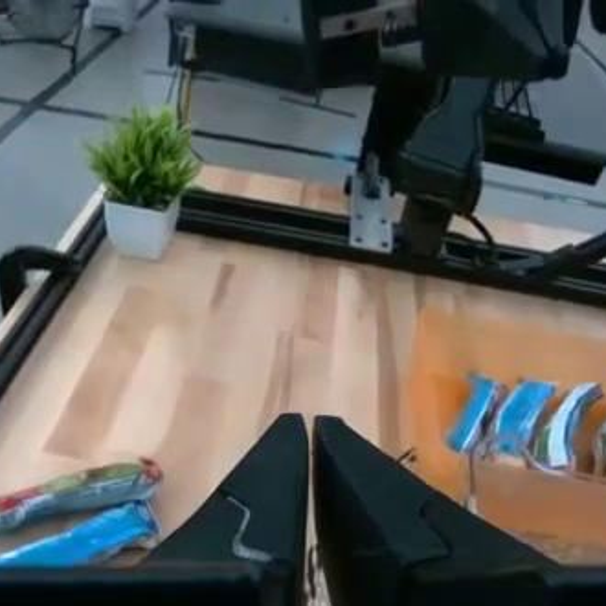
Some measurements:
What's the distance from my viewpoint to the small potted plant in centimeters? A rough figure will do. about 58 cm
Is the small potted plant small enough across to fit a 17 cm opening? yes
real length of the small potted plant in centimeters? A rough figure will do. about 14 cm
